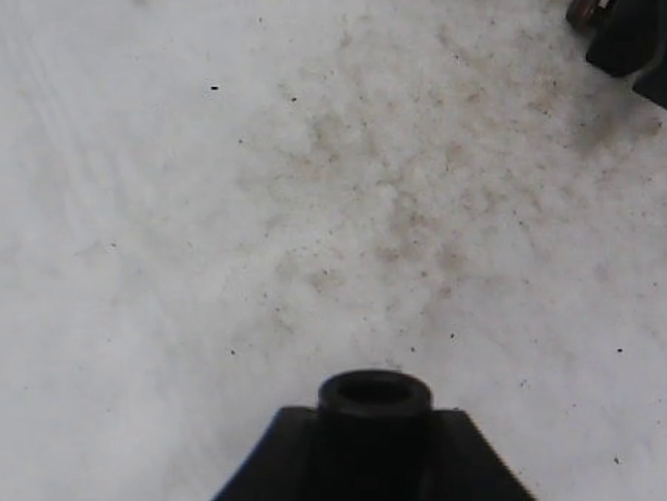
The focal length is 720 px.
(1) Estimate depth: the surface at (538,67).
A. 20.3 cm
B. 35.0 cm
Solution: B
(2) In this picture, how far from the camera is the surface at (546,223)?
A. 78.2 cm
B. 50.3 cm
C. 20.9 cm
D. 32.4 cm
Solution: D
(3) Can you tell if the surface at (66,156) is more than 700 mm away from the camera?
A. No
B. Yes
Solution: A
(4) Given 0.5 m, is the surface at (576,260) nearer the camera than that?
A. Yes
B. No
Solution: A
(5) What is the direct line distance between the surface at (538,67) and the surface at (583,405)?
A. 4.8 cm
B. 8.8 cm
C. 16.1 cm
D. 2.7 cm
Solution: C
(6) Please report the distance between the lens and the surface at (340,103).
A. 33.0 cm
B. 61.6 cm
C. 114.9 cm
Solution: A
